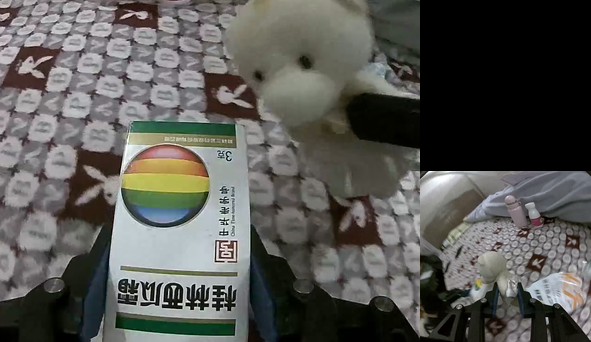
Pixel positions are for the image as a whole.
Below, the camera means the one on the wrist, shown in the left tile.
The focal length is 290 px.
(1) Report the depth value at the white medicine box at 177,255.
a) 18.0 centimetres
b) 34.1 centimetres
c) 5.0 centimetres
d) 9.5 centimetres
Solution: d) 9.5 centimetres
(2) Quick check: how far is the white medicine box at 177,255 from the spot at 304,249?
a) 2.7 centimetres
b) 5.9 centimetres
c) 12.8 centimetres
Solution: c) 12.8 centimetres
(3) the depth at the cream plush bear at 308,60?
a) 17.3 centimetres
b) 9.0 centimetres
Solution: b) 9.0 centimetres
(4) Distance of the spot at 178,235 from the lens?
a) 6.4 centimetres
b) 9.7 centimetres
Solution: b) 9.7 centimetres
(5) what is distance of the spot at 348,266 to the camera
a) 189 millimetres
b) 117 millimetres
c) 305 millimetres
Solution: a) 189 millimetres
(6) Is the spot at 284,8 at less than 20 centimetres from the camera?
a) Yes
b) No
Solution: a) Yes
